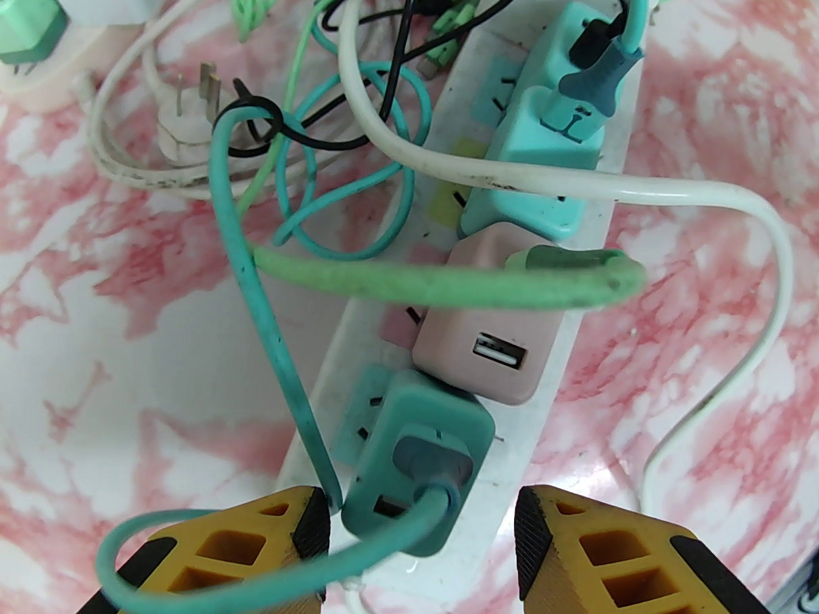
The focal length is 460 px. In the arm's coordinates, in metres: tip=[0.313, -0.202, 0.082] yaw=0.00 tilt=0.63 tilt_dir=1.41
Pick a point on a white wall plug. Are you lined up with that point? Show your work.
White wall plug: at (186, 130)
Going straight down, the gripper lands at: (394, 490)
Gap right in the image ≈ -0.073 m
Gap up in the image ≈ 0.108 m
Image right, in the arm's axes = (cos(yaw), sin(yaw)) = (cos(0.00), sin(0.00)) = (1.000, 0.000)
Image up, in the arm's axes = (-sin(yaw), cos(yaw)) = (0.000, 1.000)
Move = gap right × image right + gap up × image up = -0.073 × (1.000, 0.000) + 0.108 × (0.000, 1.000) = (-0.073, 0.108) m
Goal = tip + move = (0.313, -0.202) + (-0.073, 0.108) = (0.240, -0.094) m
Distance to move = √((-0.073)² + 0.108²) = 0.130 m
Lined up (within 0.02 m)? 0.130 ≥ 0.02, so no
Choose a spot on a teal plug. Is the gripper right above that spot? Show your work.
Teal plug: at (434, 416)
Going straight down, the gripper lands at: (394, 490)
Gap right in the image ≈ 0.008 m
Gap up in the image ≈ 0.017 m
Image right, in the arm's axes = (cos(yaw), sin(yaw)) = (cos(0.00), sin(0.00)) = (1.000, 0.000)
Image up, in the arm's axes = (-sin(yaw), cos(yaw)) = (0.000, 1.000)
Move = gap right × image right + gap up × image up = 0.008 × (1.000, 0.000) + 0.017 × (0.000, 1.000) = (0.008, 0.017) m
Goal = tip + move = (0.313, -0.202) + (0.008, 0.017) = (0.321, -0.185) m
Distance to move = √(0.008² + 0.017²) = 0.019 m
Lined up (within 0.02 m)? 0.019 < 0.02, so yes
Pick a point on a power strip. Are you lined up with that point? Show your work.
Power strip: at (518, 431)
Going straight down, the gripper lands at: (394, 490)
Gap right in the image ≈ 0.047 m
Gap up in the image ≈ 0.002 m
Image right, in the arm's axes = (cos(yaw), sin(yaw)) = (cos(0.00), sin(0.00)) = (1.000, 0.000)
Image up, in the arm's axes = (-sin(yaw), cos(yaw)) = (0.000, 1.000)
Move = gap right × image right + gap up × image up = 0.047 × (1.000, 0.000) + 0.002 × (0.000, 1.000) = (0.047, 0.002) m
Goal = tip + move = (0.313, -0.202) + (0.047, 0.002) = (0.360, -0.200) m
Distance to move = √(0.047² + 0.002²) = 0.047 m
Lined up (within 0.02 m)? 0.047 ≥ 0.02, so no
